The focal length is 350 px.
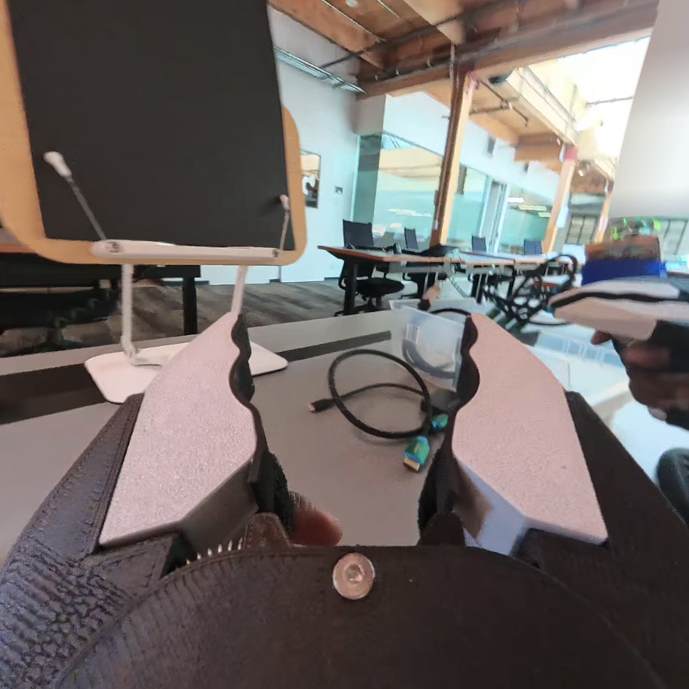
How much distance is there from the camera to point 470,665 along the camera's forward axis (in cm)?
4.2

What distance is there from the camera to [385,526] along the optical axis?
0.250 metres

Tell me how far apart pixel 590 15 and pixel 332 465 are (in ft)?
16.386

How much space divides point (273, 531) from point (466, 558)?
3.1cm

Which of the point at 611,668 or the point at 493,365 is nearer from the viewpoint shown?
the point at 611,668

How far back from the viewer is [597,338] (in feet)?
0.919

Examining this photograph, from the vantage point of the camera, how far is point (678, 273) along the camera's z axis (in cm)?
277.2

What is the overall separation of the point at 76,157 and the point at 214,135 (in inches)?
6.14

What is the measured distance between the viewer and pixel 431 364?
1.627 feet

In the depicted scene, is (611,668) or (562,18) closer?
(611,668)

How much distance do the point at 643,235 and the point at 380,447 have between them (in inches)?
70.22

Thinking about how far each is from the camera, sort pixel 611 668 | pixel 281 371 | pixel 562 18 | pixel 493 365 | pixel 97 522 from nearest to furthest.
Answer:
1. pixel 611 668
2. pixel 97 522
3. pixel 493 365
4. pixel 281 371
5. pixel 562 18

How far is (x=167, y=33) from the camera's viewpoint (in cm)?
39.7

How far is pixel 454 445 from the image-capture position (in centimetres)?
7.2

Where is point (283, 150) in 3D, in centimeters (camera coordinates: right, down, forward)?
(-8.8, -28.4, 50.5)

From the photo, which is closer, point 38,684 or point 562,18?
point 38,684

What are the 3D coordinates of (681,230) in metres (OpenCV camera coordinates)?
(4.483, -1.511, 4.403)

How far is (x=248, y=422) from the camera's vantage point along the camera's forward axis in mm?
80

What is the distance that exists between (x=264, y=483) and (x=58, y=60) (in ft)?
1.534

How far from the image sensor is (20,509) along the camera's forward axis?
0.800 feet

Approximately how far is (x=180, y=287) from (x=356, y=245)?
2.458m

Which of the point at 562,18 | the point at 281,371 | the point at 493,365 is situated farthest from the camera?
the point at 562,18

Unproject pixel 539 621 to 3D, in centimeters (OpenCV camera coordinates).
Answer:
(2.5, 3.6, 4.5)
